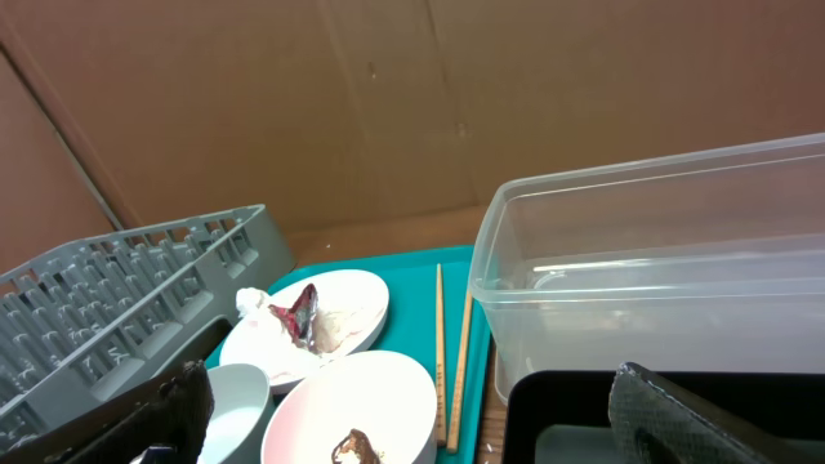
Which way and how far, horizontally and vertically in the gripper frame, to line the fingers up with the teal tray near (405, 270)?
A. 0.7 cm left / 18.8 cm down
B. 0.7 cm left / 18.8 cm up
A. 0.7 cm left / 18.8 cm down
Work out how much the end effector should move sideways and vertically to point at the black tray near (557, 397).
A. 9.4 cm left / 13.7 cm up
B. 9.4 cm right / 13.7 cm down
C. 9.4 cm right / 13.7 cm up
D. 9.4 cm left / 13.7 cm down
B. 9.4 cm right / 13.7 cm down
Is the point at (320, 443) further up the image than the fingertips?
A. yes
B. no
B. no
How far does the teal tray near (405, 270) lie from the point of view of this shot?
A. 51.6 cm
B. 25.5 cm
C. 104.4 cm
A. 51.6 cm
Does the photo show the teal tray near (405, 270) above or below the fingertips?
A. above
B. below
A. above
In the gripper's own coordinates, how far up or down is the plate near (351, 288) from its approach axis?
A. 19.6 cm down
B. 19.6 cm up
A. 19.6 cm down
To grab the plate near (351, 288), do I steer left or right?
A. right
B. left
B. left
